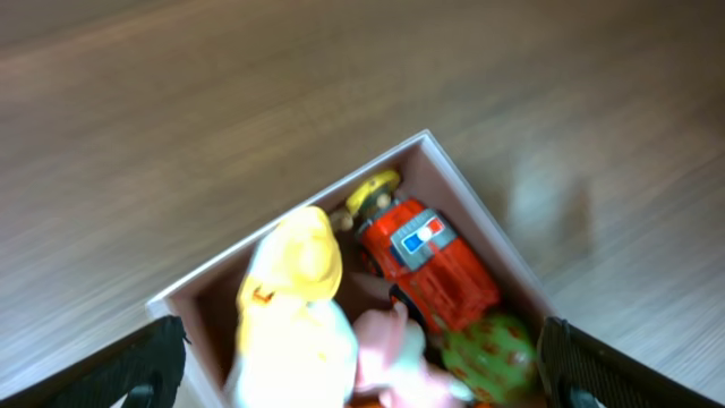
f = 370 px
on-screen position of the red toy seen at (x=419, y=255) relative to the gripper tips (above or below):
Above.
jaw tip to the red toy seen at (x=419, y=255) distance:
154 mm.
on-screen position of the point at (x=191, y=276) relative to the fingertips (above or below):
Above.
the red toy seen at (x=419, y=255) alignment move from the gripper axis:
Right by 37 mm and down by 66 mm.
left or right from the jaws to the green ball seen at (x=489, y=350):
Right.
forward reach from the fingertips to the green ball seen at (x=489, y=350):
102 mm.
